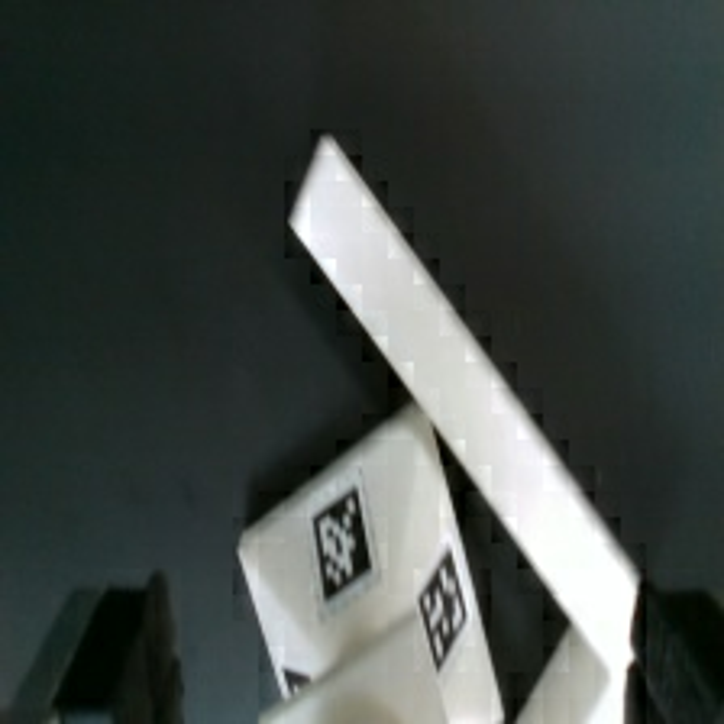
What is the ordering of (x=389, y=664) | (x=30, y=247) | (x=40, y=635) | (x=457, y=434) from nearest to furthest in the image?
(x=389, y=664) → (x=457, y=434) → (x=30, y=247) → (x=40, y=635)

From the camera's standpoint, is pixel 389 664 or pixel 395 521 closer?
pixel 389 664

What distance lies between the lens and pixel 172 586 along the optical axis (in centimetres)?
22.4

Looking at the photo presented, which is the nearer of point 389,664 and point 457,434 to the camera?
point 389,664

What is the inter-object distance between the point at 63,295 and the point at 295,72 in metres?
0.11

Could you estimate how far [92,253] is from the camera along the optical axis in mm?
205

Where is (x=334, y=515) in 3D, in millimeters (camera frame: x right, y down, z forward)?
(-13, 36, 202)

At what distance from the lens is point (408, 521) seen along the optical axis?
0.20 meters

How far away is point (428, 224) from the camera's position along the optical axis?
202mm

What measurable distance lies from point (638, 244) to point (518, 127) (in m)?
0.06

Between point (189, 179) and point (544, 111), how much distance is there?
13.8 cm

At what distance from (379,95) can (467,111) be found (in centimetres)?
3.4

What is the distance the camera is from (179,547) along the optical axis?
222 mm

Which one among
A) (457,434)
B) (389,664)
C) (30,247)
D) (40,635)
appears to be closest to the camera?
(389,664)

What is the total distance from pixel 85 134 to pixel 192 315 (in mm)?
55

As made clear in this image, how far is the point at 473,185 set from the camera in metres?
0.20

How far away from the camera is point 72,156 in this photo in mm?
200

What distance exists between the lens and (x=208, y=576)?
0.22 m

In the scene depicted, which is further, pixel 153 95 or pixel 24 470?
pixel 24 470

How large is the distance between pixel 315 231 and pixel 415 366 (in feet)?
0.14

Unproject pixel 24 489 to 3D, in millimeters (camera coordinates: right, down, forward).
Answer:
(-147, 32, 219)

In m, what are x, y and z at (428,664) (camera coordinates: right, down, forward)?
(0.019, 0.053, 0.157)

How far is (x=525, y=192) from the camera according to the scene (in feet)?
0.66
